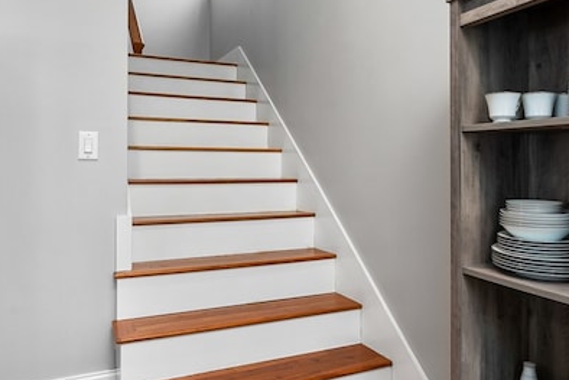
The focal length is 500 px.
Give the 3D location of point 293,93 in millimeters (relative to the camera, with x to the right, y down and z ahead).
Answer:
(61, -579, 2940)

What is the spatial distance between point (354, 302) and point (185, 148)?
4.17ft

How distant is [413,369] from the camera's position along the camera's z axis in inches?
74.0

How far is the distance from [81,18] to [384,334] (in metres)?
1.79

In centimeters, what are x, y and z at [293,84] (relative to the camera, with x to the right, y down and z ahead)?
(6, -63, 294)

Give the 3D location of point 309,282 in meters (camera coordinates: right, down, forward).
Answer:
(0.12, 0.44, 2.35)

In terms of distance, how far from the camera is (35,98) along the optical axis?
2.00 meters

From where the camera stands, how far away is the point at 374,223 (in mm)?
2138

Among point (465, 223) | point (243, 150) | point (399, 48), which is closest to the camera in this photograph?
point (465, 223)

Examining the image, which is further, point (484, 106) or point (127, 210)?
point (127, 210)

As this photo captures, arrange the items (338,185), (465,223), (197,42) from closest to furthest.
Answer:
(465,223) → (338,185) → (197,42)

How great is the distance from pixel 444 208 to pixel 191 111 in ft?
6.51

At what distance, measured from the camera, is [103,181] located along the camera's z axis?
2116 millimetres

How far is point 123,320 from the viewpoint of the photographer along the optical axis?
2.11 m

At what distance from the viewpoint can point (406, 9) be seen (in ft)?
6.14

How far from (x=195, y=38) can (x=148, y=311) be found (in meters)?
3.84

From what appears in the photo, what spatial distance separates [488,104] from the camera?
1193 millimetres

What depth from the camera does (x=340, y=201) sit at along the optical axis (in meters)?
2.42

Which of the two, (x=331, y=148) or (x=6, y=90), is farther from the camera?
(x=331, y=148)

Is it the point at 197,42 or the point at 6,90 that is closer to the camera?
the point at 6,90

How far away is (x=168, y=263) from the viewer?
224 cm

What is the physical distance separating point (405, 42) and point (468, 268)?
3.25ft

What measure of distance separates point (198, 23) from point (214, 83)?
2.02 meters
